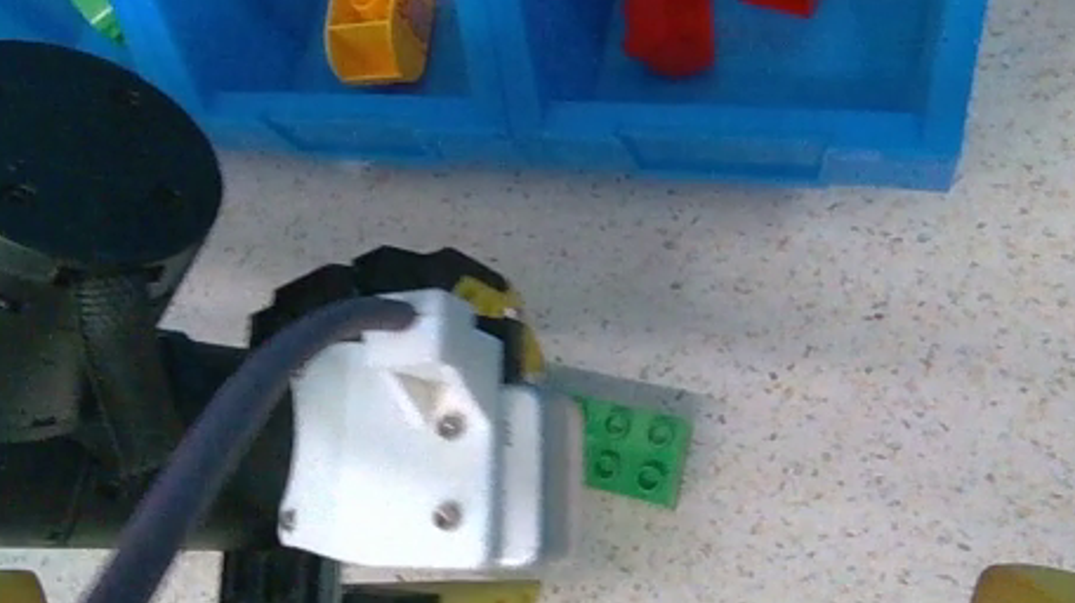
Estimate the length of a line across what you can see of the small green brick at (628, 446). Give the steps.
Actual size: about 3.0 cm
Opposite edges: (618, 494), (636, 411)
Size in the image = sqrt((636 - 618)^2 + (494 - 411)^2) = 85 px
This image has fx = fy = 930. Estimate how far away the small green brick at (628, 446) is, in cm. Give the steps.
Distance from the camera = focal length * actual size / size in the image = 930 * 3.0 / 85 = 32.8 cm
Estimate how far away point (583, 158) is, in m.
0.352
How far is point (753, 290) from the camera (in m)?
0.352
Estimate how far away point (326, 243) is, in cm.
42.2
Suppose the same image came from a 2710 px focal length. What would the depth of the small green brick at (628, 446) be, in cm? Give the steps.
Distance from the camera = focal length * actual size / size in the image = 2710 * 3.0 / 85 = 95.6 cm
